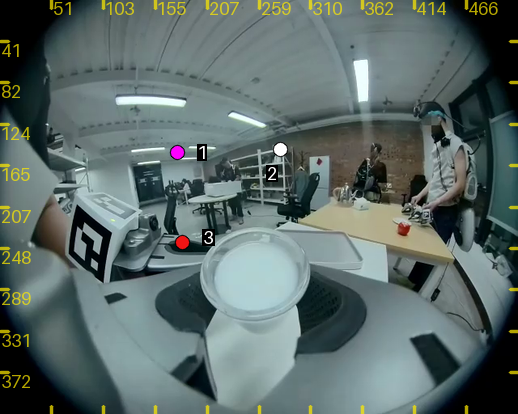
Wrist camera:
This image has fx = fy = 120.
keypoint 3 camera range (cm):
14
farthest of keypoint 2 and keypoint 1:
keypoint 1
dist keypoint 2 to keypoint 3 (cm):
381
